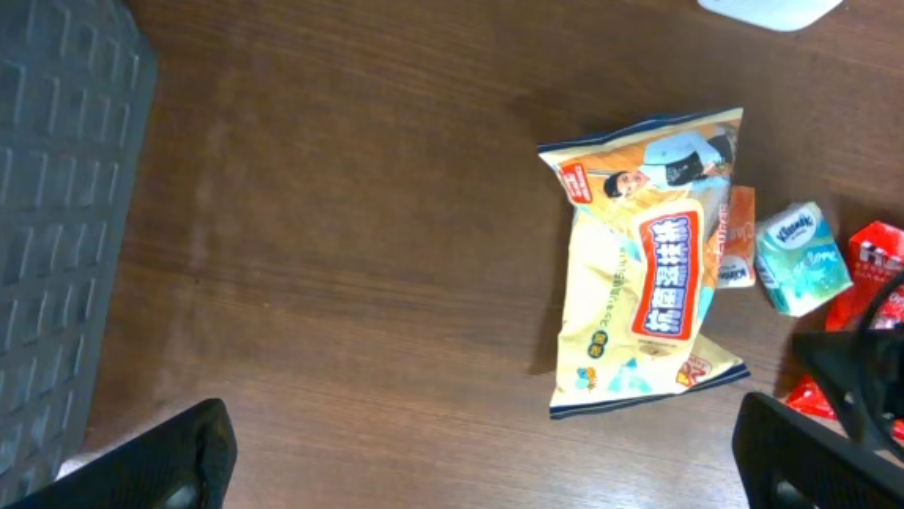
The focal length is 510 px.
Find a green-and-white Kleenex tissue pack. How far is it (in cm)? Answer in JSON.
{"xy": [799, 260], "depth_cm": 38.0}
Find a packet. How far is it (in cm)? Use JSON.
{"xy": [618, 374], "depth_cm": 34.1}
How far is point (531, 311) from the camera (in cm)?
39.2
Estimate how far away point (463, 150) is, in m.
0.381
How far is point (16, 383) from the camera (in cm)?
26.5
